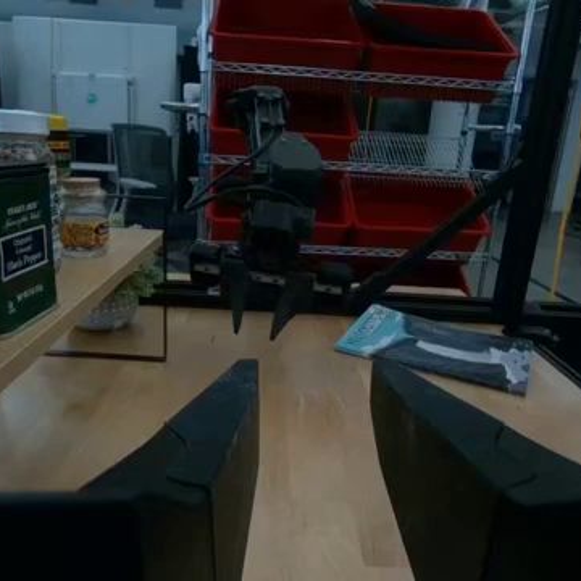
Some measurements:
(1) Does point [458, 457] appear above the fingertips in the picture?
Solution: No.
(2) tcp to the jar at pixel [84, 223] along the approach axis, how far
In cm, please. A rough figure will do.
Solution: 30cm.
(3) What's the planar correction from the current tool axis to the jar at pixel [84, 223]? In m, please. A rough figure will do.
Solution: Shift 0.16m to the left and 0.03m down.
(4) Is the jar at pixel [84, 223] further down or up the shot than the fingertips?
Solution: In the shot, the jar at pixel [84, 223] appears further up.
